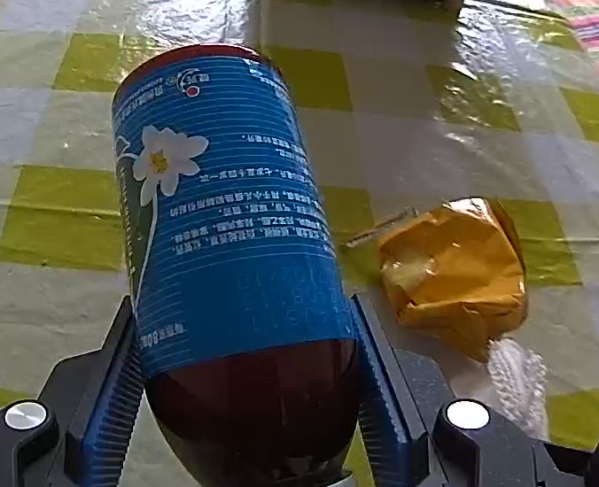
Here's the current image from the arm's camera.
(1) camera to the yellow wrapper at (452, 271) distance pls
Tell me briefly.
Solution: The yellow wrapper at (452, 271) lies at roughly 206 mm from the camera.
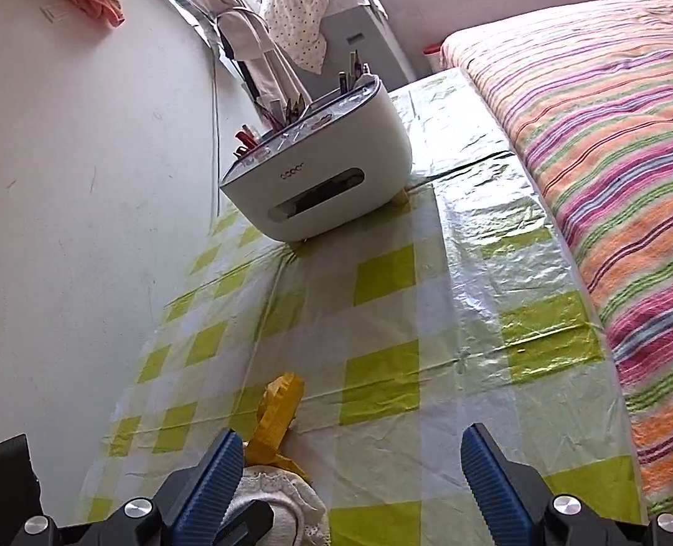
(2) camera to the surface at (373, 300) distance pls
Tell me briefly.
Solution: The surface at (373, 300) lies at roughly 310 mm from the camera.
